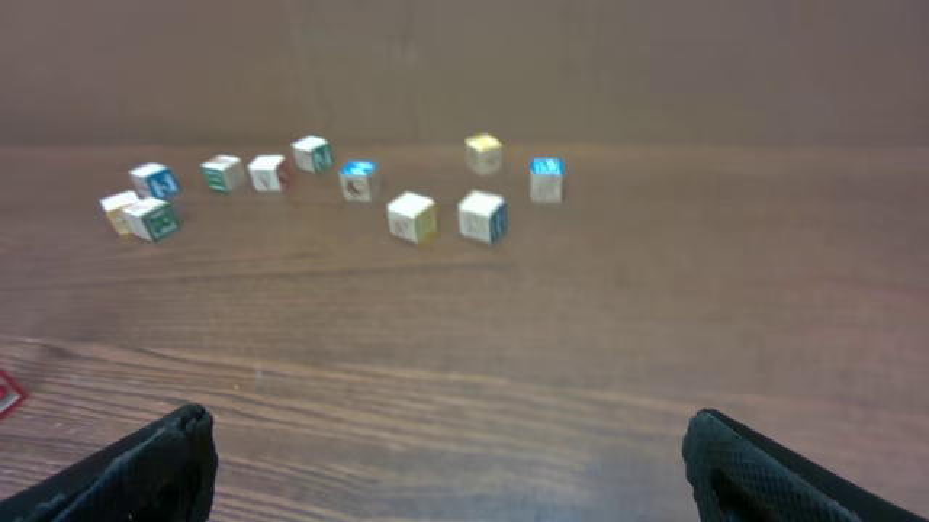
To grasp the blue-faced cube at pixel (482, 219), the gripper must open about 4.2 centimetres.
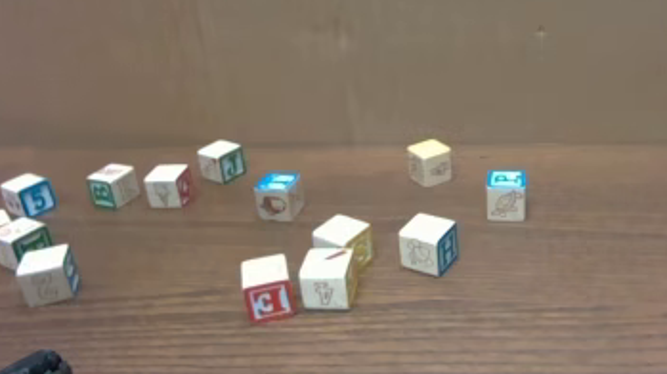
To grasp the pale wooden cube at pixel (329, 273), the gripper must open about 3.7 centimetres.
